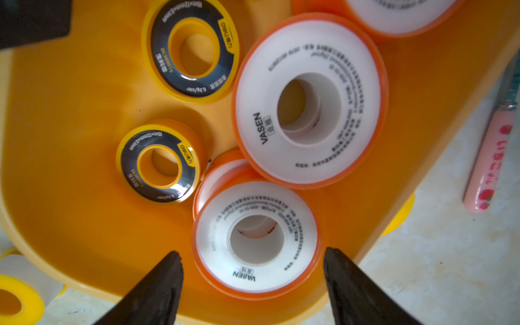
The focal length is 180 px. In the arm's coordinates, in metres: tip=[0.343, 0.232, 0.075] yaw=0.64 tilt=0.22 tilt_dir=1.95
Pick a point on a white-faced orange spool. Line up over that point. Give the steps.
White-faced orange spool: pixel (255, 269)
Spot straight below the gripper: (254, 249)
Error right in the image ≈ 0.001 m
Error up in the image ≈ -0.014 m
Image right, in the arm's axes = (cos(yaw), sin(yaw)) = (cos(0.64), sin(0.64)) = (0.802, 0.597)
Image up, in the arm's axes = (-sin(yaw), cos(yaw)) = (-0.597, 0.802)
Move = error right × image right + error up × image up = 0.001 × (0.802, 0.597) + (-0.014) × (-0.597, 0.802) = (0.009, -0.011) m
Goal = tip + move = (0.343, 0.232) + (0.009, -0.011) = (0.352, 0.221) m
Length of the move = √(0.009² + (-0.011)²) = 0.014 m
Already lined up (within 0.02 m)? 0.014 < 0.02, so yes
